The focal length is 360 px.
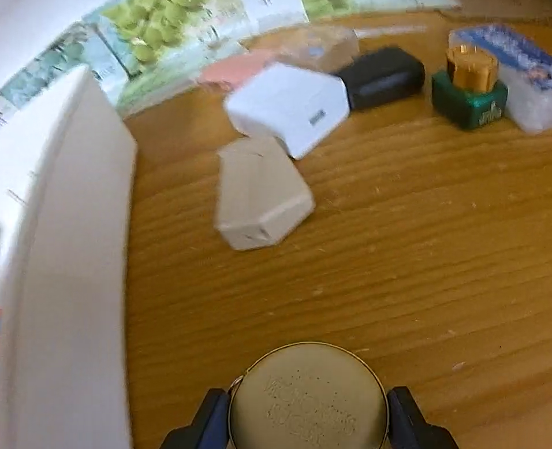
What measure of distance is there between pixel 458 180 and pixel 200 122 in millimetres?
191

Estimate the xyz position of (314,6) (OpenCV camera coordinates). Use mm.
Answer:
(34, -240, 335)

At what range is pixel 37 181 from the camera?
0.469ft

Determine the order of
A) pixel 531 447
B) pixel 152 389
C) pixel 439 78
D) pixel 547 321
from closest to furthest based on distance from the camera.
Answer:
pixel 531 447, pixel 547 321, pixel 152 389, pixel 439 78

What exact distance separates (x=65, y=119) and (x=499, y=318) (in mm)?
246

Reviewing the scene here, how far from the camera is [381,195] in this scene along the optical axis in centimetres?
18.2

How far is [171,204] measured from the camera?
22.7 cm

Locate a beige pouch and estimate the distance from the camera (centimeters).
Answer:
(260, 199), 17.2 centimeters

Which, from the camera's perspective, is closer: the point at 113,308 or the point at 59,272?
the point at 59,272

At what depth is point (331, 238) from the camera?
17.7 cm

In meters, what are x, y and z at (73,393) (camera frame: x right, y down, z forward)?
(-0.089, 0.065, 0.122)

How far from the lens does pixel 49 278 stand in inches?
5.31

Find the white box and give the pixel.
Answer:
(73, 218)

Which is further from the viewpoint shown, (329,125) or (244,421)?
(329,125)

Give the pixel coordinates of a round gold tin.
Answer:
(307, 425)

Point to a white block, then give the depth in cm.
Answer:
[287, 106], 19.9 cm

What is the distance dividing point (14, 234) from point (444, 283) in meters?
0.190

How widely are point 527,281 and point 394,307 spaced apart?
6.7 centimetres

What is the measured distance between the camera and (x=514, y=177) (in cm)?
16.6

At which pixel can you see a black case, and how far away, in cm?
(382, 77), 20.4 cm

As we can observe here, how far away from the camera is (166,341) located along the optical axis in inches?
6.83

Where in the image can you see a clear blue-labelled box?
[529, 74]

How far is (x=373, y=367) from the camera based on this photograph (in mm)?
137
